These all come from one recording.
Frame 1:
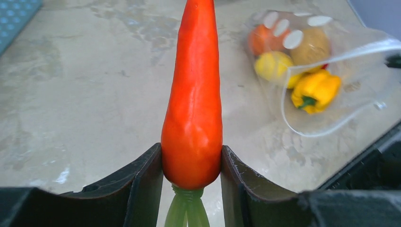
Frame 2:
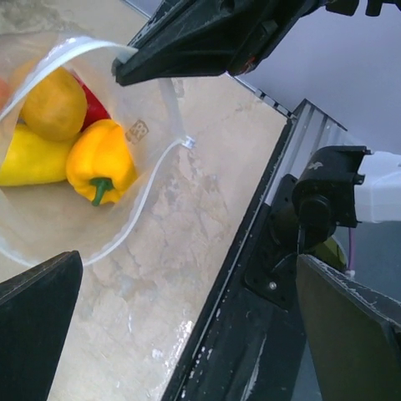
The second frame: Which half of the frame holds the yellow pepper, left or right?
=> left
